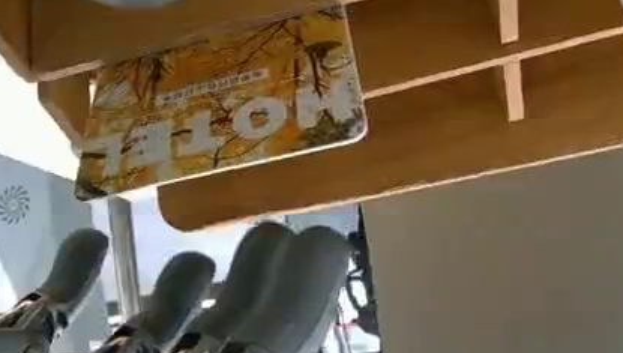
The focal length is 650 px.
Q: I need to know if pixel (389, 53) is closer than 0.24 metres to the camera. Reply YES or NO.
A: YES
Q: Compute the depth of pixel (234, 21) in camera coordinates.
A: approx. 126 millimetres
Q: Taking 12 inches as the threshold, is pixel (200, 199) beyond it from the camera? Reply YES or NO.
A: NO
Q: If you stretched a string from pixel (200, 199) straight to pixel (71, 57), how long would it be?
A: approx. 62 millimetres
